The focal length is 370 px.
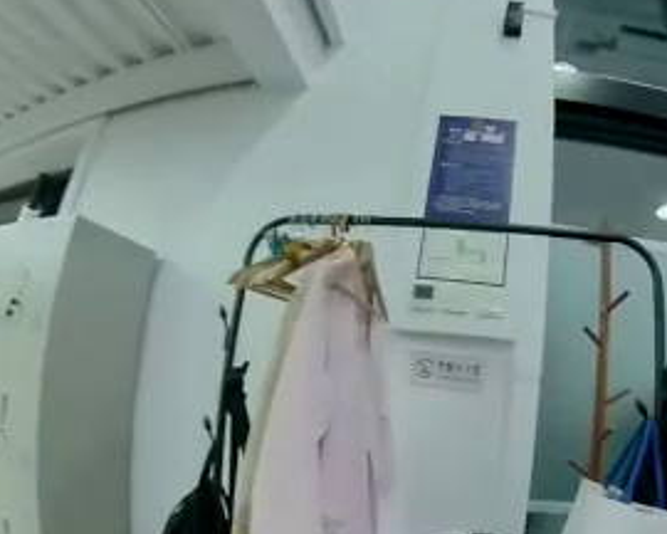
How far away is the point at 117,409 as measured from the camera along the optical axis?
1398mm

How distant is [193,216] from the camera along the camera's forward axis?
169.9 cm

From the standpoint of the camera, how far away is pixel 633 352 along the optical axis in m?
1.22

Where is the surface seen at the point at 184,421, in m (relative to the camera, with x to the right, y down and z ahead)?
(-0.601, 0.558, 1.405)

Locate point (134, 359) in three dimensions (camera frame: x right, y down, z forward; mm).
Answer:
(-813, 333, 1505)

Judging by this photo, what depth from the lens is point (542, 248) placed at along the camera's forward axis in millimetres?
1145

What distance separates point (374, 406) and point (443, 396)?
0.31 meters

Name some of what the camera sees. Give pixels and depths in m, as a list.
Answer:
- blue poster (473, 169): 1.317 m

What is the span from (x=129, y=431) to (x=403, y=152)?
1527mm

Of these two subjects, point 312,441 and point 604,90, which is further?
point 604,90

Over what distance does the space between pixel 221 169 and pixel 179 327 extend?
27.05 inches

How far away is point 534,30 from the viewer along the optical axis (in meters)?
1.47

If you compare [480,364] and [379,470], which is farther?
[480,364]

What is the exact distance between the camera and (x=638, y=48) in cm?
182.9

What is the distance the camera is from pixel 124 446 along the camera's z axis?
4.594 feet

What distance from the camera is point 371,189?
4.706ft

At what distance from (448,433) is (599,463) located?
1.609ft

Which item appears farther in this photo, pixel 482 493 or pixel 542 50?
pixel 542 50
